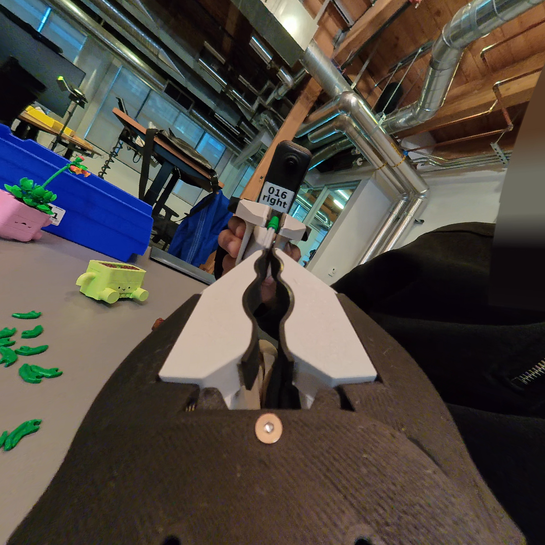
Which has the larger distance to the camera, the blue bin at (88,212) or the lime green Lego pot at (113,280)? the blue bin
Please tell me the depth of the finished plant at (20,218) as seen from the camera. 0.3 metres
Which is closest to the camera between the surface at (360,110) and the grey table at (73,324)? the grey table at (73,324)
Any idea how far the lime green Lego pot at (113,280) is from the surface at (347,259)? 3.4 metres
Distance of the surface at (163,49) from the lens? 4.0 metres
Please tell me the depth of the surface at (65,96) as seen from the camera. 4.2 metres
